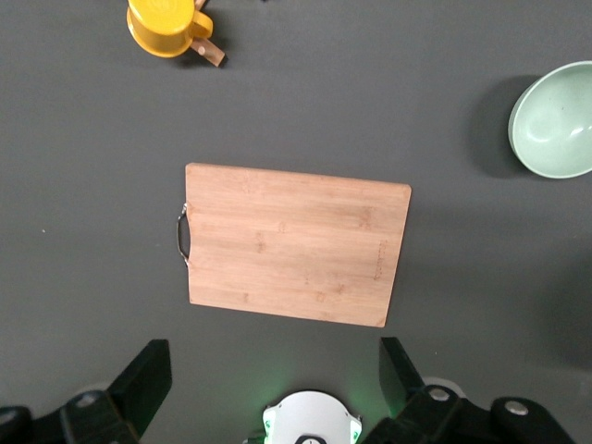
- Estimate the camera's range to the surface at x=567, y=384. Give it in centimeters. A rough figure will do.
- 61 centimeters
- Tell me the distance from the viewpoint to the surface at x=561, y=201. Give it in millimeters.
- 507 millimeters
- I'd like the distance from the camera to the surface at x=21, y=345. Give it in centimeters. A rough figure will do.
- 68 centimeters
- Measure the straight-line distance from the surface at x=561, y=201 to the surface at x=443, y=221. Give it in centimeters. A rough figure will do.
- 16 centimeters
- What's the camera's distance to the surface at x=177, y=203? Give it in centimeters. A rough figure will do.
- 56 centimeters
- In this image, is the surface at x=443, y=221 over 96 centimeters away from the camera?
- no
